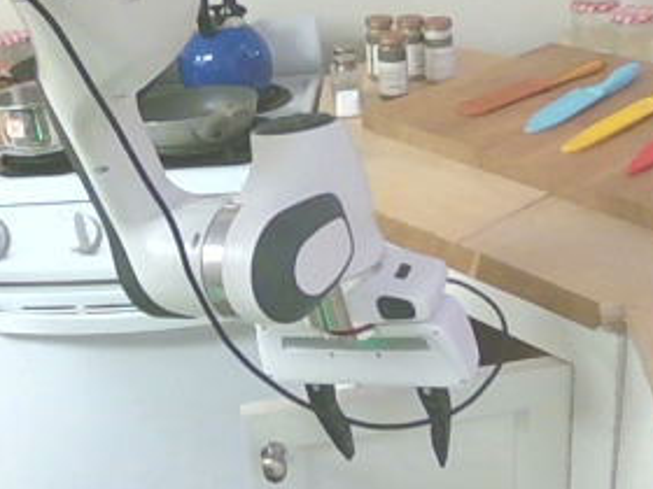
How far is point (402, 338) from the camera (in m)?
0.776
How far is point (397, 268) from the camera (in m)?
0.764
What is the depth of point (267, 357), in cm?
84.0
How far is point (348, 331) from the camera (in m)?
0.774
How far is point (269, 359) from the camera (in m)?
0.840
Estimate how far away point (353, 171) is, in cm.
72.5
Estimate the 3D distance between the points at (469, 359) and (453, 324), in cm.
3.7
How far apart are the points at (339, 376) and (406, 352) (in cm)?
7.6
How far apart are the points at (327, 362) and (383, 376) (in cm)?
5.3
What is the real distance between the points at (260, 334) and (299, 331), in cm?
4.2
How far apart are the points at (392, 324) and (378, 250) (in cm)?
6.3
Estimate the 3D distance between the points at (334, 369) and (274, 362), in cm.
6.0
